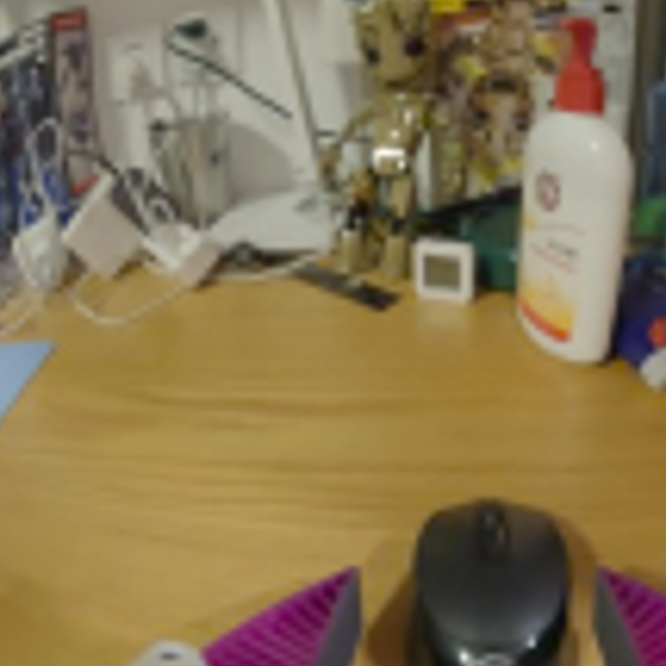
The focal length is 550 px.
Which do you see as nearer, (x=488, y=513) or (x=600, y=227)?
(x=488, y=513)

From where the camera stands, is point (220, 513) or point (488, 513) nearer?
point (488, 513)

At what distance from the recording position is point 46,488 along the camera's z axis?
11.47 inches

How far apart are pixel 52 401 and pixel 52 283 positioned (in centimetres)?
21.8

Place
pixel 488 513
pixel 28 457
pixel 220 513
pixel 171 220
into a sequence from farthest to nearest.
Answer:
1. pixel 171 220
2. pixel 28 457
3. pixel 220 513
4. pixel 488 513

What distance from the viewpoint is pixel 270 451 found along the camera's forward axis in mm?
290

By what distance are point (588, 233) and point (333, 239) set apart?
0.866 feet

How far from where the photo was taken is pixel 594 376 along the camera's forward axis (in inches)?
11.75

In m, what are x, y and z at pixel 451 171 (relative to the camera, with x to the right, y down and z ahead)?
(0.104, -0.151, 0.481)

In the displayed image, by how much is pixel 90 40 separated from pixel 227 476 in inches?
22.75

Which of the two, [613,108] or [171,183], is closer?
[613,108]

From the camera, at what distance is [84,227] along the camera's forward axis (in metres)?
0.498

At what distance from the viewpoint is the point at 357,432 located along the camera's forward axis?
0.292 m

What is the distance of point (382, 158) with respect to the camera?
0.434 metres

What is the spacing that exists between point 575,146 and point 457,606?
224mm

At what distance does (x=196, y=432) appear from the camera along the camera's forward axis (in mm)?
314

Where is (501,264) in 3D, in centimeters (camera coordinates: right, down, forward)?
(12.0, -5.1, 38.0)

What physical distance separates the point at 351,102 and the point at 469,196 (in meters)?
0.170

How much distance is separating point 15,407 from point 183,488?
0.200 metres

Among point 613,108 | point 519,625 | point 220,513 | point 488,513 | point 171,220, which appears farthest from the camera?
point 171,220

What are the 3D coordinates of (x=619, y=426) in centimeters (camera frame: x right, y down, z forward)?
(15.1, 5.0, 25.9)

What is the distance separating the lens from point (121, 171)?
18.52 inches

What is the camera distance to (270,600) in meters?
0.211
